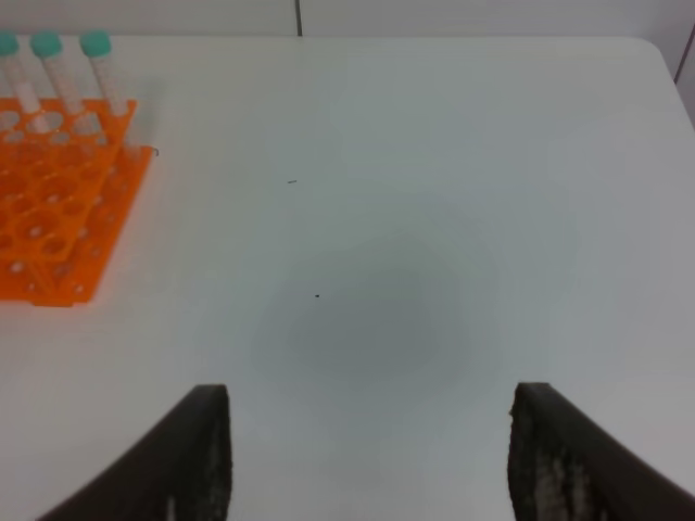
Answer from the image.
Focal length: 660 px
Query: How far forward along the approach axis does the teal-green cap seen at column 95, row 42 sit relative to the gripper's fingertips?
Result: about 15.9 inches
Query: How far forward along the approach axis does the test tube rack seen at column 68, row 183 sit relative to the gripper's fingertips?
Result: about 13.8 inches
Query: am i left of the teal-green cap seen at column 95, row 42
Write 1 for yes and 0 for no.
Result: 0
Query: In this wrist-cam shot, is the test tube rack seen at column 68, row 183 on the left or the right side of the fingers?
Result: left
